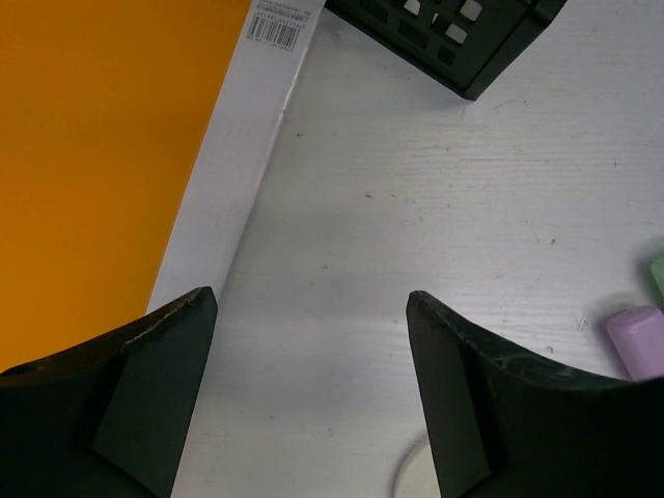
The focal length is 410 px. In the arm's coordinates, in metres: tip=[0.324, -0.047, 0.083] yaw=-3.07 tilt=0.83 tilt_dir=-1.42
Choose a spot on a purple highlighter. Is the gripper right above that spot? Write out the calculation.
Purple highlighter: pixel (635, 329)
Spot straight below the gripper: (327, 276)
Error right in the picture ~ 0.144 m
Error up in the picture ~ -0.021 m
Picture right, in the arm's axes = (cos(yaw), sin(yaw)) = (cos(-3.07), sin(-3.07)) = (-0.997, -0.072)
Picture up, in the arm's axes = (-sin(yaw), cos(yaw)) = (0.072, -0.997)
Move = error right * picture right + error up * picture up = 0.144 * (-0.997, -0.072) + (-0.021) * (0.072, -0.997) = (-0.145, 0.011) m
New position = tip + move = (0.324, -0.047) + (-0.145, 0.011) = (0.179, -0.036) m
Length of the move = sqrt((-0.145)**2 + 0.011**2) = 0.145 m
Lined up (within 0.02 m)? 0.145 >= 0.02, so no
